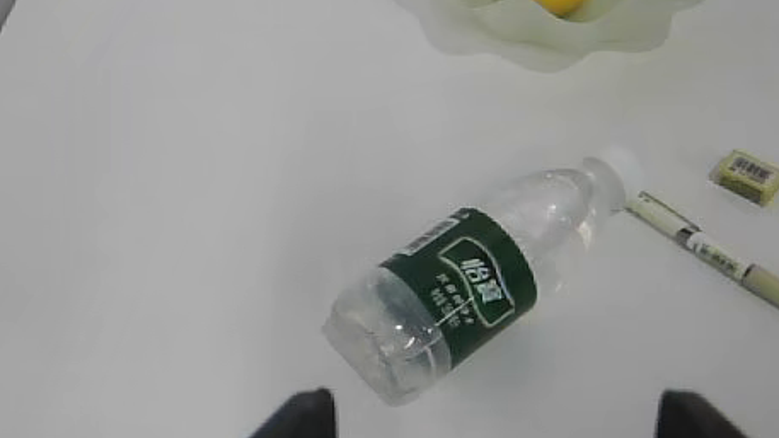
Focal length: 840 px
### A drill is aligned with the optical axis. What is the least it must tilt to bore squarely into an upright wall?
49°

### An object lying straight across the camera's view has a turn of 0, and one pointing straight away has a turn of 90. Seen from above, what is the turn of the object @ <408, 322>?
41°

